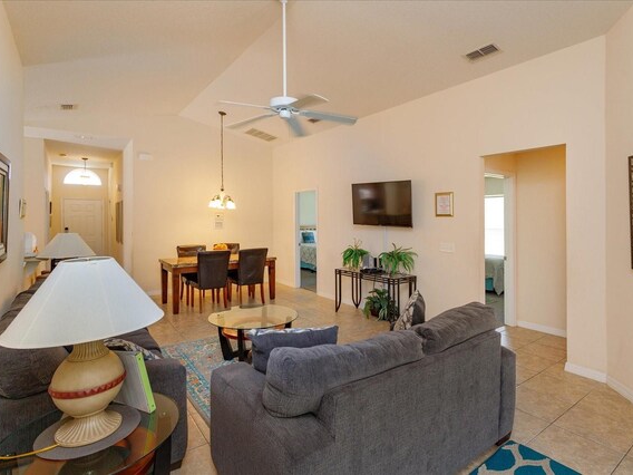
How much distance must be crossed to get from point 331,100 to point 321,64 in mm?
934

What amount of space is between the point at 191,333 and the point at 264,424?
3405 mm

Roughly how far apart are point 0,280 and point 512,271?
17.4 ft

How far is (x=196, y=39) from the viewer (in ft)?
12.7

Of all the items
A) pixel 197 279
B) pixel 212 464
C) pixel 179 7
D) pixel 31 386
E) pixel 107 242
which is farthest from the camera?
pixel 107 242

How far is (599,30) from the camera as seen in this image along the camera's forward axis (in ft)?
10.00

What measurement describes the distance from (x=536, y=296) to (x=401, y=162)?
2521 millimetres

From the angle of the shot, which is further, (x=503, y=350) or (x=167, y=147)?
(x=167, y=147)

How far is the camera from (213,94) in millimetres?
5779

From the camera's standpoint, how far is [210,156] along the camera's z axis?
7.42m

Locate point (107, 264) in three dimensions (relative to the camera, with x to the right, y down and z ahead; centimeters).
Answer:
(-79, 10, 136)

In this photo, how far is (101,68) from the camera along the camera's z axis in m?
4.20

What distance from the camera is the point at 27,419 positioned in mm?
1589

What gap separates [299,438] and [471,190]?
3.75 meters

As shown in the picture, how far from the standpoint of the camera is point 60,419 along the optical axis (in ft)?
4.74

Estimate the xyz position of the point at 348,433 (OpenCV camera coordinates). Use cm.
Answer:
(13, 79, 144)

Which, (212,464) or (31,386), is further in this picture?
(212,464)

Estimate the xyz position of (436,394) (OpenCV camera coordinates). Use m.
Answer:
(0.60, 0.78, 1.76)

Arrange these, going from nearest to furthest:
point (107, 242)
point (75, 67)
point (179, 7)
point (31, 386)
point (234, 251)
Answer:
1. point (31, 386)
2. point (179, 7)
3. point (75, 67)
4. point (234, 251)
5. point (107, 242)

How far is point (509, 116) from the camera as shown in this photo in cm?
385

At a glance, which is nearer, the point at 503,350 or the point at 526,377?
the point at 503,350

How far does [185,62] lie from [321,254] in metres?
3.78

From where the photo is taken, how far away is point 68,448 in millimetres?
1274
